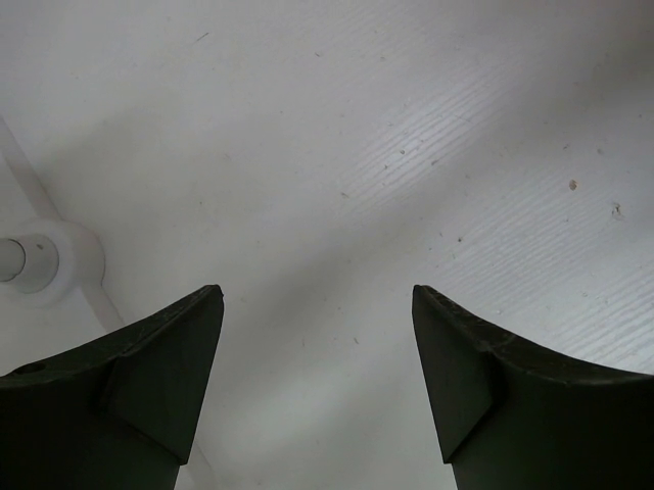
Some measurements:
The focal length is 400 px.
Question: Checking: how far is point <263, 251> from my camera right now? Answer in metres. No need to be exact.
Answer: Around 0.25 meters

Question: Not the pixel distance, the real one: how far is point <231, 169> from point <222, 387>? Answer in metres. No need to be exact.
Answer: Around 0.14 meters

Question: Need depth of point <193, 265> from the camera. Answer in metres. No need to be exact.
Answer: Around 0.25 meters

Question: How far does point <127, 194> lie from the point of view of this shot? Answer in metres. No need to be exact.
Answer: Around 0.27 meters

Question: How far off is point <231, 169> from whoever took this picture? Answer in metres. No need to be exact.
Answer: Around 0.26 meters

